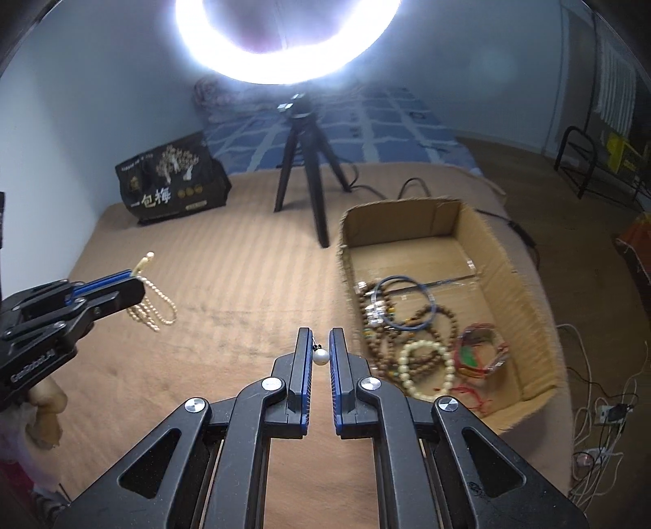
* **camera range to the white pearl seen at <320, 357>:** 113 mm
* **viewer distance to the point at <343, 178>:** 390 mm
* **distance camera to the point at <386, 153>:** 515 mm
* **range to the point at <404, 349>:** 216 mm
